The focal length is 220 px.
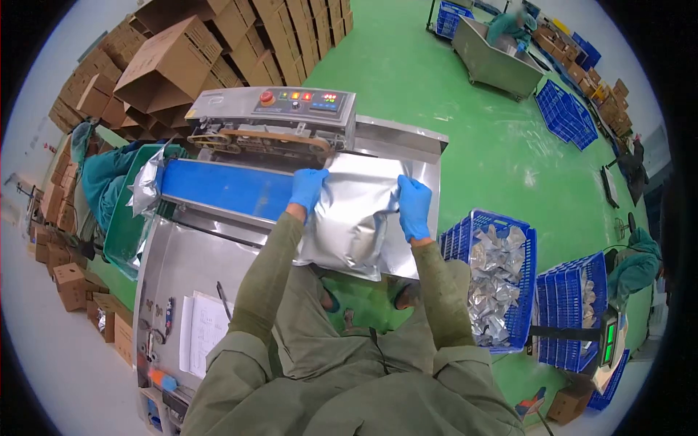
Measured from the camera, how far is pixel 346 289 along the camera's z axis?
1041 mm

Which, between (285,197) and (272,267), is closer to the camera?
(272,267)

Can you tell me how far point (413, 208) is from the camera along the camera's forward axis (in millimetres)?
428

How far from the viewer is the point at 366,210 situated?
1.471 feet

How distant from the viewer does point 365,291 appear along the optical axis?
3.398ft

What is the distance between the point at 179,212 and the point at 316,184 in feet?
2.167

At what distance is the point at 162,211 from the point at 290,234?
65.3 cm

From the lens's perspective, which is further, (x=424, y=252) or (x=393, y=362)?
(x=393, y=362)

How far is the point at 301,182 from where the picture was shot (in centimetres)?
47.7

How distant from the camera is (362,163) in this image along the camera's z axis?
1.685 feet

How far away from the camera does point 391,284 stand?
1.053 metres

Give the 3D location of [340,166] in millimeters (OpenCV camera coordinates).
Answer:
(10, -147, 530)

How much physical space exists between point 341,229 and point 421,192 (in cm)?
18.5

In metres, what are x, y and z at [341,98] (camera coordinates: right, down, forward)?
(0.014, -0.331, 0.507)

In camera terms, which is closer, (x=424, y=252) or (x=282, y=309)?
(x=424, y=252)

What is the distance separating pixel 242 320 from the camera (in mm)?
330

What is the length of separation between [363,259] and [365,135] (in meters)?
0.584

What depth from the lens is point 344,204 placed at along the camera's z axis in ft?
1.517

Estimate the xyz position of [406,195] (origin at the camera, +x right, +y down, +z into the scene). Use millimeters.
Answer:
(142, -64, 437)

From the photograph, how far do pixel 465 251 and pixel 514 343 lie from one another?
531 mm

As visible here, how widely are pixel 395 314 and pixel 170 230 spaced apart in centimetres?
109.5
